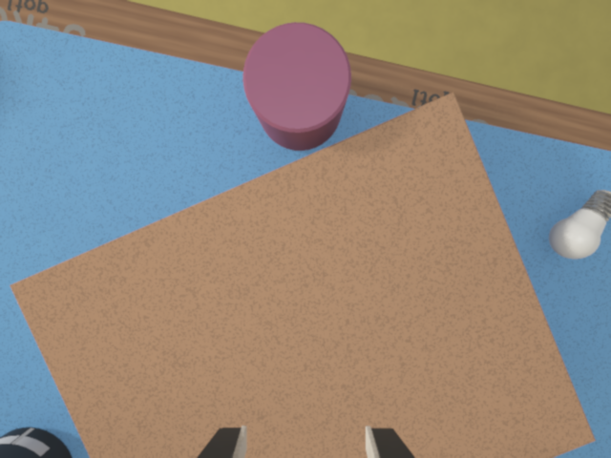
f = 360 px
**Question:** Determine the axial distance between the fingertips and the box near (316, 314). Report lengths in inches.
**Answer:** 2.2 inches

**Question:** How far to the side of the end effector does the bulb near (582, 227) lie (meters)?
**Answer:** Right 0.143 meters

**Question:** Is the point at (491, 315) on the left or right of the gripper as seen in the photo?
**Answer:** Right

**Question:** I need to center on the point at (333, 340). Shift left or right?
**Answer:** Right

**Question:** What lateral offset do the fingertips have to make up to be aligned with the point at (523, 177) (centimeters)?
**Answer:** Right 12.4 centimeters

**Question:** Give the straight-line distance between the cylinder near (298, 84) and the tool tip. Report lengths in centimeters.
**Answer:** 13.6 centimeters

